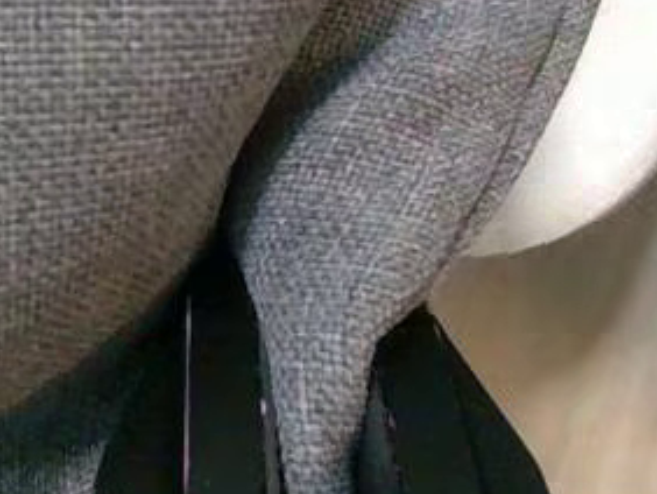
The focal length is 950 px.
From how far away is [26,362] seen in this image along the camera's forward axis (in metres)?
0.075

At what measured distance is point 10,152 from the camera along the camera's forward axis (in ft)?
0.206

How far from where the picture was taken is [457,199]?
8.9 cm

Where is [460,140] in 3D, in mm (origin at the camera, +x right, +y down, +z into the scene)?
(12, -10, 90)

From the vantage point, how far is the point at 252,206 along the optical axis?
0.282 ft

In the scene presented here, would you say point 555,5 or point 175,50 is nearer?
point 175,50

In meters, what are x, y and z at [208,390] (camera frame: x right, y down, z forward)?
(-0.009, 0.011, 0.074)

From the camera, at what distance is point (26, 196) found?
0.064 metres

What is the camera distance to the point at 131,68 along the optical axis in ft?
0.213

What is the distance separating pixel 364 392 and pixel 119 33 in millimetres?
36

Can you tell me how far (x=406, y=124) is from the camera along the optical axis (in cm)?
8.8

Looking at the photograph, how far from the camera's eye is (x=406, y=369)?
3.17 inches

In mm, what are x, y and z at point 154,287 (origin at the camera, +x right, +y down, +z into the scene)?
(-15, 4, 82)

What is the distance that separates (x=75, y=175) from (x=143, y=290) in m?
0.017

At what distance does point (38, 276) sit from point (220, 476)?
0.020 m

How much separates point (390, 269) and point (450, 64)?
0.022 metres

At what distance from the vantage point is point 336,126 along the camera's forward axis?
8.6 centimetres
